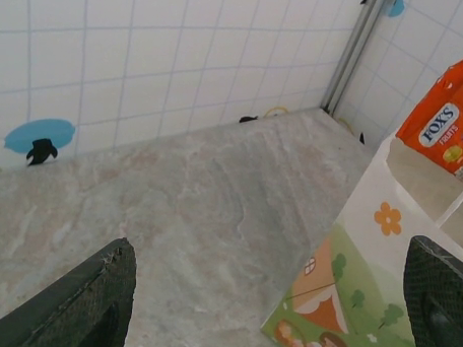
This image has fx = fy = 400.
down or up in the image to keep the gripper away from the bag @ <341, 313>?
Up.
State whether the gripper appears to the left or right of the bag @ <341, 313> in the photo.
Left.
